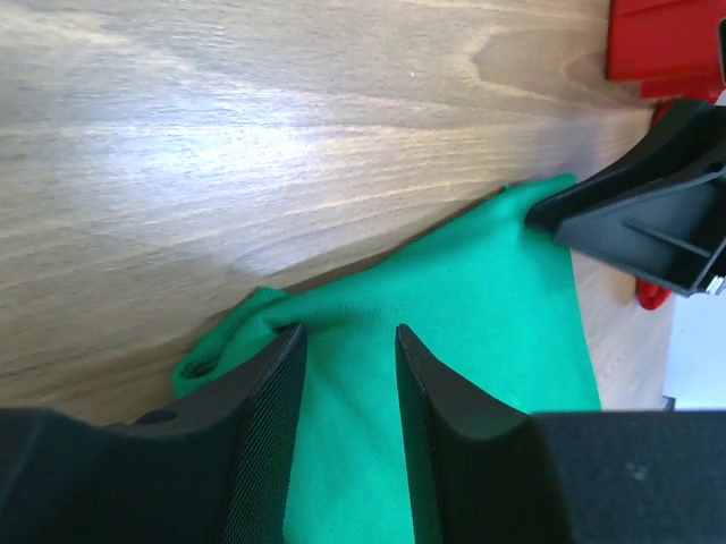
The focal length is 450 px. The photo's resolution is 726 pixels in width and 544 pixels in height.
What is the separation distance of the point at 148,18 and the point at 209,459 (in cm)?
11.1

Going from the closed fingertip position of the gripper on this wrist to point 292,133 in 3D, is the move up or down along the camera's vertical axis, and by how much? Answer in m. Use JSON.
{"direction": "up", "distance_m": 0.067}

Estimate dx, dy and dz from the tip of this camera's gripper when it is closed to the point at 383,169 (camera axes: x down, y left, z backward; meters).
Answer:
(-0.063, -0.014, -0.032)

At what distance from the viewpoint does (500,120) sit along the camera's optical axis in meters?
0.237

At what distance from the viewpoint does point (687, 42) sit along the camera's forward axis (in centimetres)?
28.2

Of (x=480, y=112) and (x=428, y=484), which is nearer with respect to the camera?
(x=428, y=484)

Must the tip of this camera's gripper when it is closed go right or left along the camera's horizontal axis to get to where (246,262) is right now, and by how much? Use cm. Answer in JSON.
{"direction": "left", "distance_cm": 3.2}

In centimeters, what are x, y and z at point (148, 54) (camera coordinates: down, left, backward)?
(-5.8, 5.7, -11.4)

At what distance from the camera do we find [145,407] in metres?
0.128

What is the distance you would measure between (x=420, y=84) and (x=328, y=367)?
0.406 ft

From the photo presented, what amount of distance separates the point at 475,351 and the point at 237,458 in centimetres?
16.4

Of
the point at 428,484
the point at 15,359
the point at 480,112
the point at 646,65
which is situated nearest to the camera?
the point at 428,484

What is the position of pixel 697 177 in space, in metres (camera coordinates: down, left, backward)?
(-0.049, -0.161, -0.213)

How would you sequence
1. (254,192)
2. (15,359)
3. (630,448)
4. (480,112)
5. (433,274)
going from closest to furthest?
1. (630,448)
2. (15,359)
3. (254,192)
4. (433,274)
5. (480,112)

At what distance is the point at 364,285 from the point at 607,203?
0.459ft

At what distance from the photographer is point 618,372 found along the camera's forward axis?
0.490 meters

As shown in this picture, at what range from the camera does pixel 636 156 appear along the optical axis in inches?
10.01

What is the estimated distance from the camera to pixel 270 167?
144 mm

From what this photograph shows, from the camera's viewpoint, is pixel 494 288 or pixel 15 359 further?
pixel 494 288

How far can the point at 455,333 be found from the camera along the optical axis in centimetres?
20.4

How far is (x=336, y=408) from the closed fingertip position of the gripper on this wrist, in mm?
30

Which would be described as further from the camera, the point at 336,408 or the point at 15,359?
the point at 336,408

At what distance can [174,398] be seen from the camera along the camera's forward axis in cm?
13.4

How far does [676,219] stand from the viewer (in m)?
0.225

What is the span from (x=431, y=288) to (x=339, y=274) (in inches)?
1.62

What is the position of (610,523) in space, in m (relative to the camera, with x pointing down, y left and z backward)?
(0.016, -0.016, -0.029)

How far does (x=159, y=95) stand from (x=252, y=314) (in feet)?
0.225
